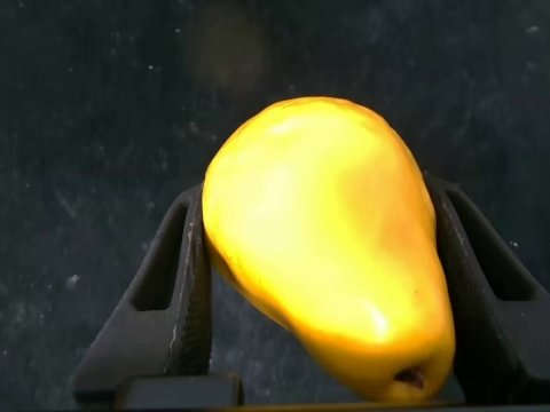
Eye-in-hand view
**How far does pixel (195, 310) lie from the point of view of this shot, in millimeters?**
About 89 millimeters

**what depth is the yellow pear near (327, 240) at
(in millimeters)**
About 80 millimeters

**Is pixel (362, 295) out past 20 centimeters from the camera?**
No

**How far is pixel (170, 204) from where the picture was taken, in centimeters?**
About 16.1 centimeters

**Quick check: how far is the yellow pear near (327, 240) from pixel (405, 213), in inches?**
About 0.8 inches

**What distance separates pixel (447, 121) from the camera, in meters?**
About 0.178 meters

